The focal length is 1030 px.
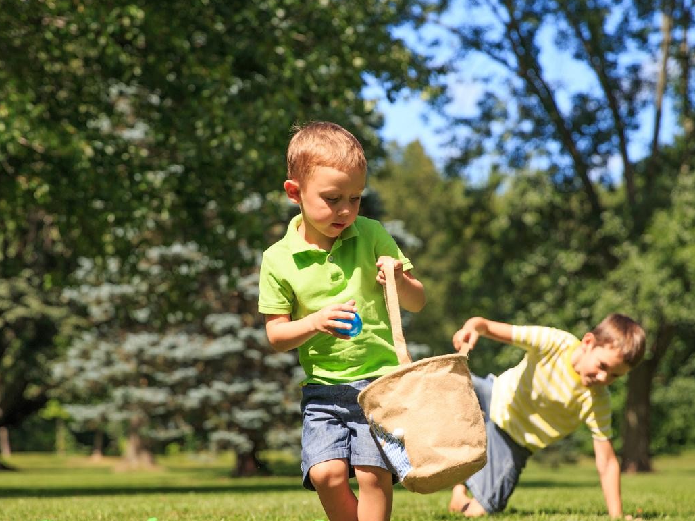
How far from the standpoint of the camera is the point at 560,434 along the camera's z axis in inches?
266

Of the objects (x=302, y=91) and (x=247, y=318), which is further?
(x=247, y=318)

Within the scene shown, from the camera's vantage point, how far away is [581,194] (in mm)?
22093

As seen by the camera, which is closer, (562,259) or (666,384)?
(562,259)

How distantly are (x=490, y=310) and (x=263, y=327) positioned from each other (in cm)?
640

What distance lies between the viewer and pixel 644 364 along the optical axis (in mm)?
20382

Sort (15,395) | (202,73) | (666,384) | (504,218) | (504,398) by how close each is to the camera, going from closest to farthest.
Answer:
1. (504,398)
2. (202,73)
3. (504,218)
4. (15,395)
5. (666,384)

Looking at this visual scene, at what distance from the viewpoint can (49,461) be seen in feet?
139

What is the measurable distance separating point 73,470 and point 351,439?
27868 millimetres

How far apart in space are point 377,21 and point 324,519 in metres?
8.46

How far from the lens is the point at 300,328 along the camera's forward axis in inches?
139

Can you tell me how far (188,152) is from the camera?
1152 cm

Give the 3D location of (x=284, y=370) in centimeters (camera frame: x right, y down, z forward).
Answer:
(-114, 198, 1843)

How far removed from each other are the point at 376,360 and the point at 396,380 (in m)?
0.39

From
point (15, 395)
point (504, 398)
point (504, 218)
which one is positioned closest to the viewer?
point (504, 398)

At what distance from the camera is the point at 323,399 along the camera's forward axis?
3741mm

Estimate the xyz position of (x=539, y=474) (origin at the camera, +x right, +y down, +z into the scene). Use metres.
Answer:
(4.12, 4.61, 22.02)

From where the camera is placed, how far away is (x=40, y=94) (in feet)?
39.6

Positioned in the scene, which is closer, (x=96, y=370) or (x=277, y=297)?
(x=277, y=297)

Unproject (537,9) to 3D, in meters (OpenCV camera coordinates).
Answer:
(3.89, -5.15, 21.38)

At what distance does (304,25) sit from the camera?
12.8 metres

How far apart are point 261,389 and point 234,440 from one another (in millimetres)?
1011

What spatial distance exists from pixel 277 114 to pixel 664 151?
12788mm
